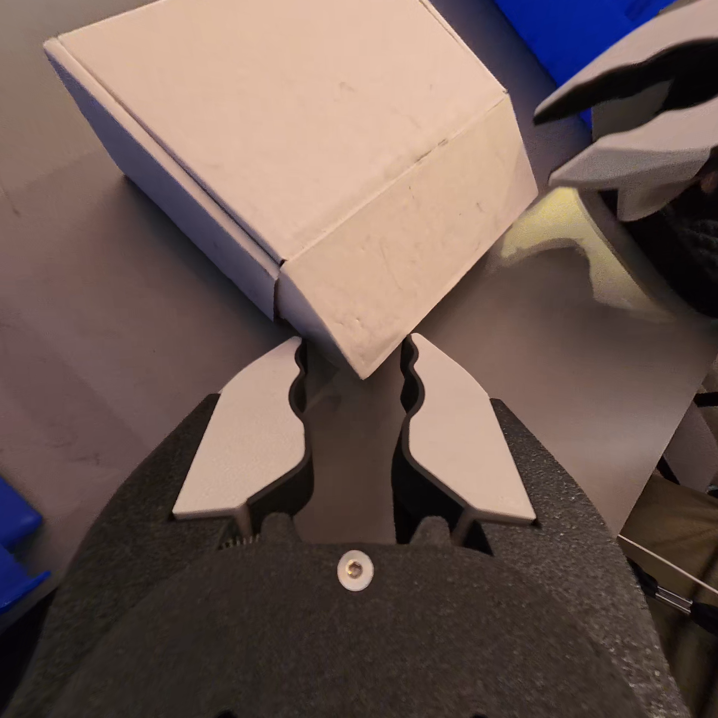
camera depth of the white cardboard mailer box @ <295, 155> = 10.8cm
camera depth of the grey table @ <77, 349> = 12.8cm
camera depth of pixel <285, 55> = 11.4cm
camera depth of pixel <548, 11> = 22.3cm
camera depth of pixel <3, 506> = 10.3cm
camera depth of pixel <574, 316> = 20.9cm
